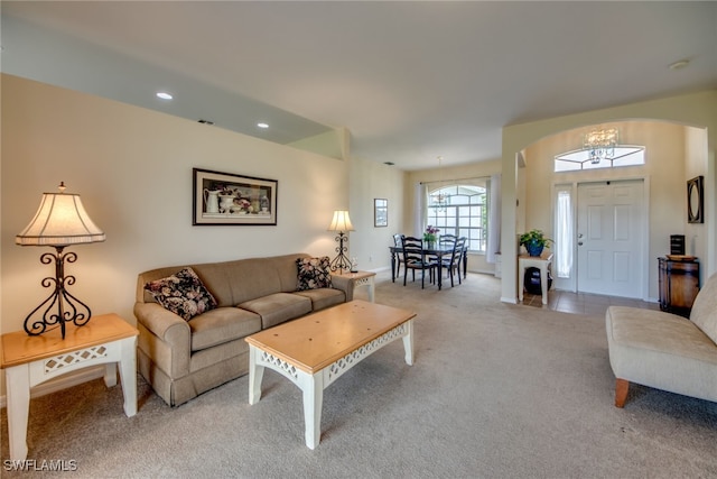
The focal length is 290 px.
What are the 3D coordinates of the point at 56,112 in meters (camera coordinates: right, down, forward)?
(-2.23, -0.93, 2.18)

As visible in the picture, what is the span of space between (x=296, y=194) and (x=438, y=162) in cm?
407

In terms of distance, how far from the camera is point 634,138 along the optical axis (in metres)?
4.57

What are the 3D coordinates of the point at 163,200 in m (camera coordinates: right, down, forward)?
(-1.81, -0.36, 2.73)

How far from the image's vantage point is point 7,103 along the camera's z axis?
6.54 ft

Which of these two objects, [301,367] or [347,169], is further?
[347,169]

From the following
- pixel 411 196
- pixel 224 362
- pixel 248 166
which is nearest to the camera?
pixel 224 362

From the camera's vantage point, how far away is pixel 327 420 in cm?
185

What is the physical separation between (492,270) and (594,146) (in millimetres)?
3411

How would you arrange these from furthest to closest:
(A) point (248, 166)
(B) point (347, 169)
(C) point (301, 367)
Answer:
(B) point (347, 169)
(A) point (248, 166)
(C) point (301, 367)

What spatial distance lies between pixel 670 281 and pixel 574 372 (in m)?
2.57

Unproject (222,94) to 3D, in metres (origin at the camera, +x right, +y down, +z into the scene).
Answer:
(-1.50, -1.60, 3.26)

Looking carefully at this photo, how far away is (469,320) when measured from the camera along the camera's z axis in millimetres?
3725

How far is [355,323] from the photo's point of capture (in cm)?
230

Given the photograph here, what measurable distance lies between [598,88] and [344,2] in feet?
9.35

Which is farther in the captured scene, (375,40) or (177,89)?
(177,89)

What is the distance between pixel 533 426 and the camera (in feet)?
5.84

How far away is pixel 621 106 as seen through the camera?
139 inches

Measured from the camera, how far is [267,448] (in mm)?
1618

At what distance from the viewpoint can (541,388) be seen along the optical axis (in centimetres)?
219

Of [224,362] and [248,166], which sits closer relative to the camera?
[224,362]

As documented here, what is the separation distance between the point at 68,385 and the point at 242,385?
1.28 m

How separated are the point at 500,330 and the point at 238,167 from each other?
11.5 ft
